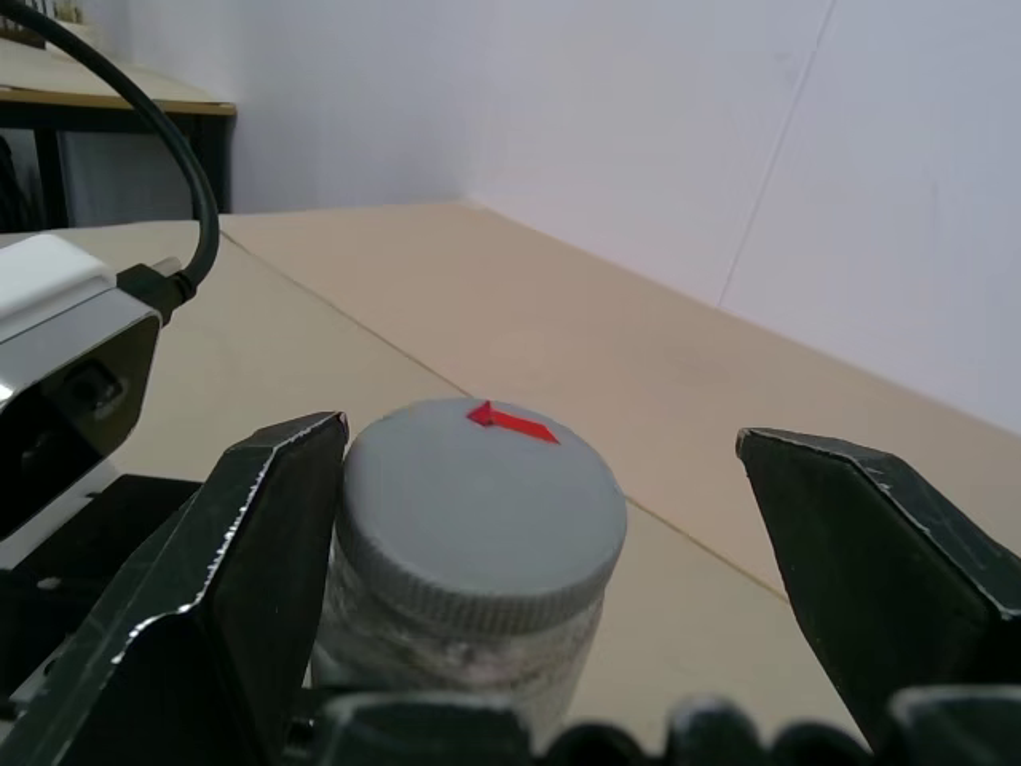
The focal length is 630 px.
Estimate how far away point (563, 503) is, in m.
0.10
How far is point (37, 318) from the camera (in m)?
0.12
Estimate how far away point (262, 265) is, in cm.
57.7
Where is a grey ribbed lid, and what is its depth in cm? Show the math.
Position in the image: (487, 530)
Edge pixels: (345, 498), (625, 535)
Size in pixels = √((625 − 345)² + (535 − 498)²) = 282 px
True size ≈ 4.2 cm
Depth = focal length × true size / size in pixels = 630 × 4.2 / 282 = 9.4 cm
